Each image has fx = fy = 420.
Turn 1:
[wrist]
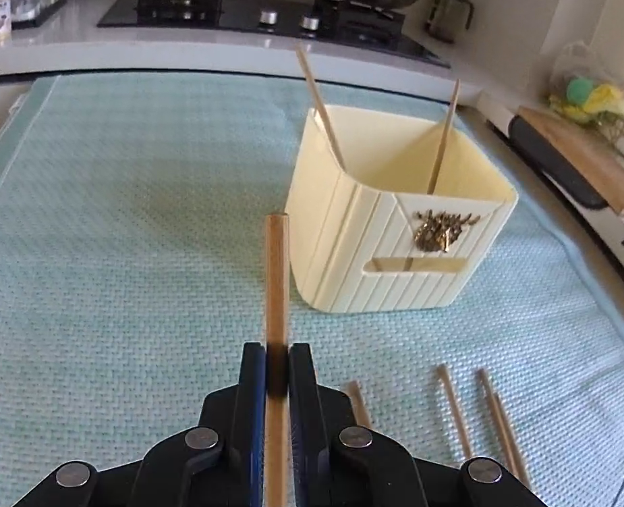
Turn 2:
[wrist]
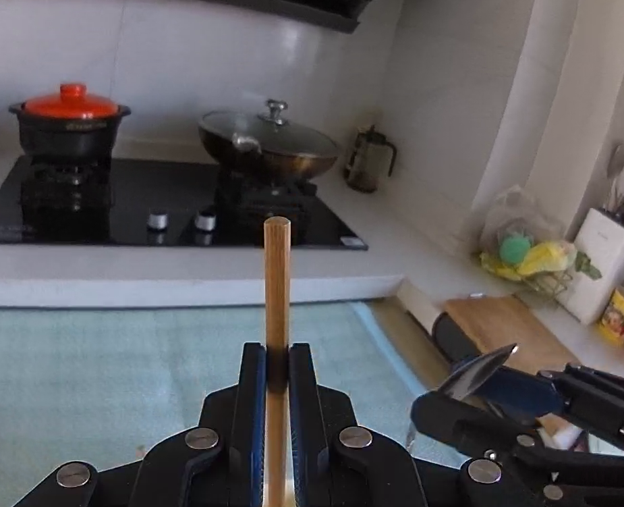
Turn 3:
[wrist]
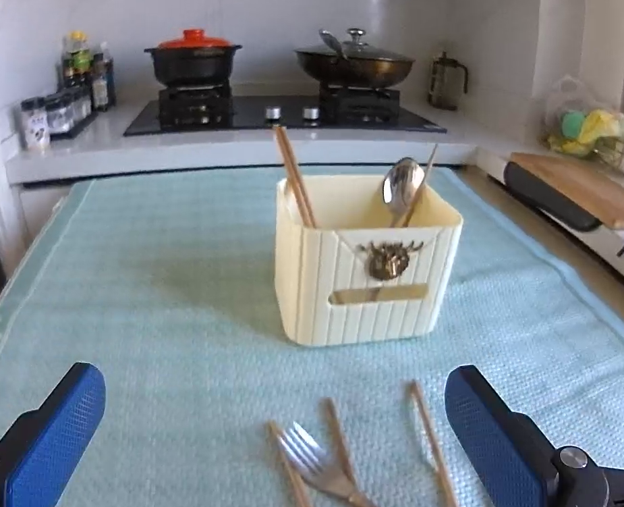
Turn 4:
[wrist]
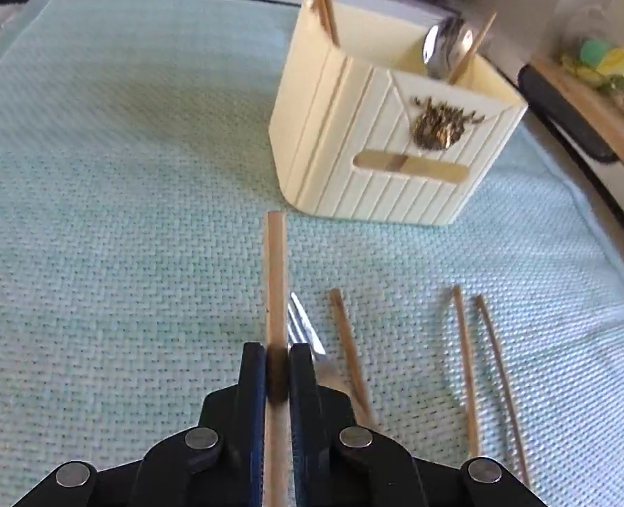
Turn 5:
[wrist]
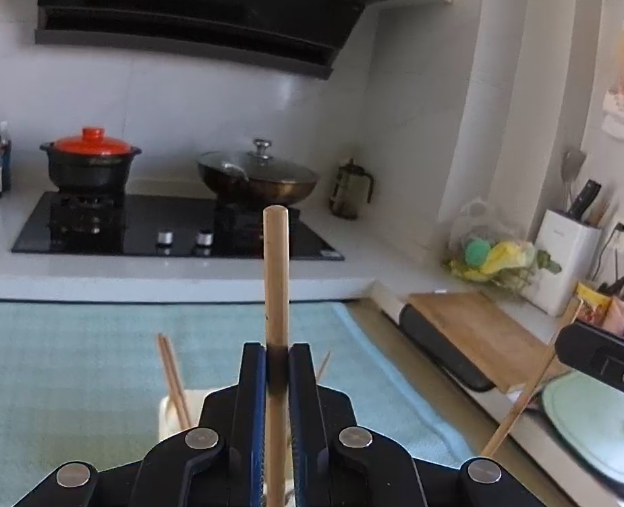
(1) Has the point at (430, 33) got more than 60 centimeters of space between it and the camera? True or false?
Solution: true
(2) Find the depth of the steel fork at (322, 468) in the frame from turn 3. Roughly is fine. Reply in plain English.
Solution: The steel fork at (322, 468) in the frame from turn 3 appears at a camera distance of 28 centimeters.
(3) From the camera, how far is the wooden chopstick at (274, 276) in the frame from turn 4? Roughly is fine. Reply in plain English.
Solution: In camera coordinates, the wooden chopstick at (274, 276) in the frame from turn 4 has a depth of 14 centimeters.
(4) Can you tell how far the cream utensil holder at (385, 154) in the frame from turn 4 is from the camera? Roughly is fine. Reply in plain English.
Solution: The camera depth at the cream utensil holder at (385, 154) in the frame from turn 4 is 27 centimeters.
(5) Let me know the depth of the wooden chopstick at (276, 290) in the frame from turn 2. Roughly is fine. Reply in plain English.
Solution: The estimated depth of the wooden chopstick at (276, 290) in the frame from turn 2 from the camera is 14 centimeters.
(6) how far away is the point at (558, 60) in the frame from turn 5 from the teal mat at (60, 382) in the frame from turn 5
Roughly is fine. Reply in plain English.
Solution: The teal mat at (60, 382) in the frame from turn 5 and the point at (558, 60) in the frame from turn 5 sit about 128 centimeters from each other.
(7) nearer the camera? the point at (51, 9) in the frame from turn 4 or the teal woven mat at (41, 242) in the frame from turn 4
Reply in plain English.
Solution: Depth-wise, of the point at (51, 9) in the frame from turn 4 and the teal woven mat at (41, 242) in the frame from turn 4, the nearer is the teal woven mat at (41, 242) in the frame from turn 4.
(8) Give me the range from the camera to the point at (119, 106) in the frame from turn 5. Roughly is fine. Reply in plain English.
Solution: Along the camera's viewing axis, the point at (119, 106) in the frame from turn 5 is 107 centimeters out.
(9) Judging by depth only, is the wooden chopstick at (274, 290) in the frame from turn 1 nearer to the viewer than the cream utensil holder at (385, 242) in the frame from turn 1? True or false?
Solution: true
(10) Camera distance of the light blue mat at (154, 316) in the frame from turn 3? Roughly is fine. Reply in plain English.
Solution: The distance from the camera to the light blue mat at (154, 316) in the frame from turn 3 is 41 centimeters.
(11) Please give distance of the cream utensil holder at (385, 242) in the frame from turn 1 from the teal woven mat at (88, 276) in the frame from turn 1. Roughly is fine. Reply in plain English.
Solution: Measured point to point, the cream utensil holder at (385, 242) in the frame from turn 1 and the teal woven mat at (88, 276) in the frame from turn 1 are 23 centimeters apart.
